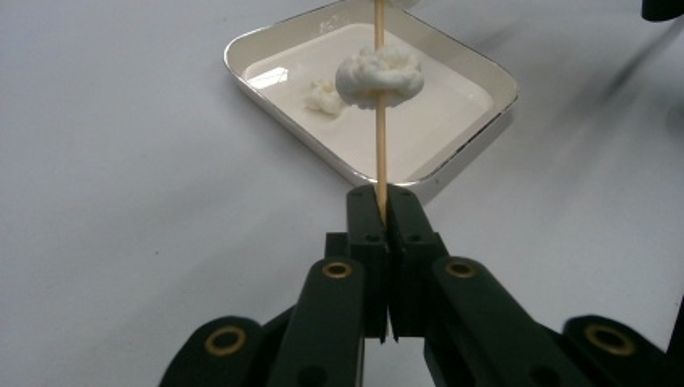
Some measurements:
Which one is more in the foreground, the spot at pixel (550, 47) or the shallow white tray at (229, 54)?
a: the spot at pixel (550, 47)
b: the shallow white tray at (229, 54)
b

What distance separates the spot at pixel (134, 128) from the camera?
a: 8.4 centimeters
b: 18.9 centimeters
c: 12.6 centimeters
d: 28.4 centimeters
b

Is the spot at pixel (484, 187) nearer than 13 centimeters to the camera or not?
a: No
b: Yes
a

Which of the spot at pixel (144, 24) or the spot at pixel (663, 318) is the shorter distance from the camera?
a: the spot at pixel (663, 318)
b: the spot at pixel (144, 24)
a

